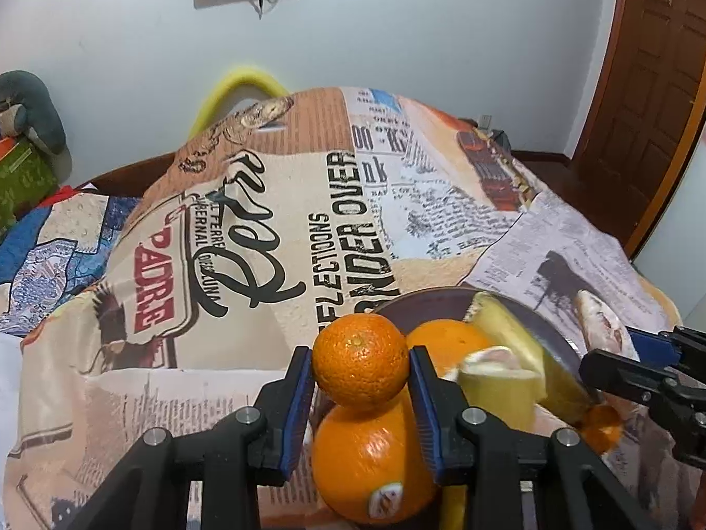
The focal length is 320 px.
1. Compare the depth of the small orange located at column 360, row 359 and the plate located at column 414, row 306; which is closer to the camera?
The small orange is in front.
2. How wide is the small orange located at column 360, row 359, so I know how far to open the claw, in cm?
Maybe 3.4 cm.
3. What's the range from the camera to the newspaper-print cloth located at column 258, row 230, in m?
Roughly 0.324 m.
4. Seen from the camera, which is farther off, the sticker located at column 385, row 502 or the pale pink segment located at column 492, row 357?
The pale pink segment is further.
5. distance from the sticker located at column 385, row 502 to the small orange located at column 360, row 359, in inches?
It comes to 2.4 in.
